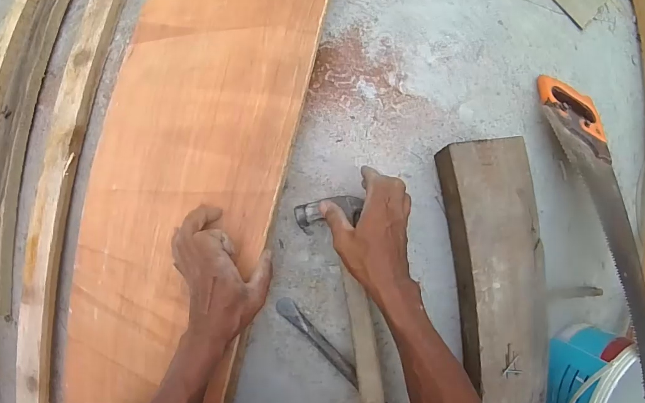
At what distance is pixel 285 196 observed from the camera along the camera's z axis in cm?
55.6

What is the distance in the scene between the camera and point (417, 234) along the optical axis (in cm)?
55.3

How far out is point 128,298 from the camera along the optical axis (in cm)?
48.5

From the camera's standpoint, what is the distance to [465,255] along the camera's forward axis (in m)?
0.484

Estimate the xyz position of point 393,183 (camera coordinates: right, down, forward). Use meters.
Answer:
(0.087, -0.023, 0.476)

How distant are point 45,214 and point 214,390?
1.241ft

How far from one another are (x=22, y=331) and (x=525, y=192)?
30.98 inches

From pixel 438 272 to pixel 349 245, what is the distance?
0.183 meters

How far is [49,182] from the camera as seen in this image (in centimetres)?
50.0

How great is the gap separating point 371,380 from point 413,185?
28.1cm

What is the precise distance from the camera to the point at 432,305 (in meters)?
0.549

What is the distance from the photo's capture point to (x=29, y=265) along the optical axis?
0.482 metres

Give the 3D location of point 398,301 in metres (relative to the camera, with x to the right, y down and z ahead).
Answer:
(0.082, 0.103, 0.397)

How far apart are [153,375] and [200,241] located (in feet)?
0.767

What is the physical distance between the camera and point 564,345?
499 mm

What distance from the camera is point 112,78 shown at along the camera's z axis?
562 millimetres

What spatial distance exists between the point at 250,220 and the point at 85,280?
288 millimetres

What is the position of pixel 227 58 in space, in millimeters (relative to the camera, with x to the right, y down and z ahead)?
(-124, -202, 502)
